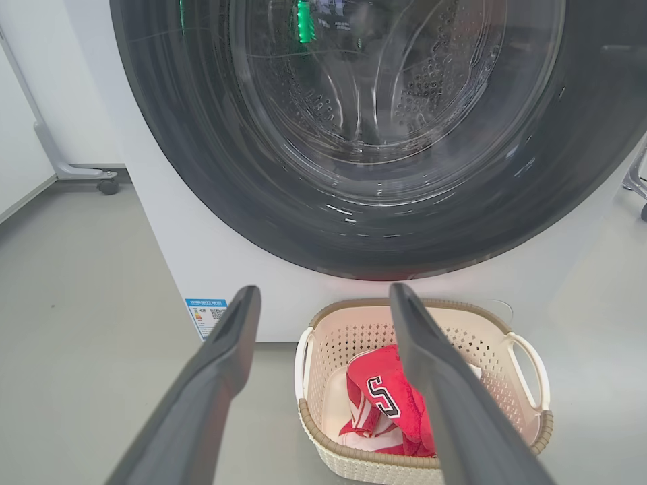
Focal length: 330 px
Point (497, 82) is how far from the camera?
13.1 in or so.
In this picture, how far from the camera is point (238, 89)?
I'd estimate 13.5 in.
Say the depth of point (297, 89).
About 14.2 in.
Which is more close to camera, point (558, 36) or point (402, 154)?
Point (558, 36) is in front.
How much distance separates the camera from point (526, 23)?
I'd say 11.8 in.
